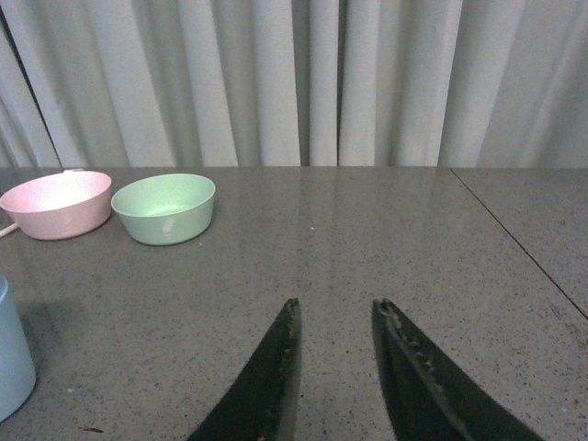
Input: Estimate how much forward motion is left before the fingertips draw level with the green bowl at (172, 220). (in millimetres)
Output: 259 millimetres
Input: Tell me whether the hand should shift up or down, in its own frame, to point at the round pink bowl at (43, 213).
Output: Down
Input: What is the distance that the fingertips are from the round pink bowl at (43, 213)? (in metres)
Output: 0.407 metres
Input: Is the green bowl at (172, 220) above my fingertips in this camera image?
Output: Yes
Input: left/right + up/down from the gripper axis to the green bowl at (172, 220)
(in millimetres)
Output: Left: 138 millimetres, then down: 119 millimetres
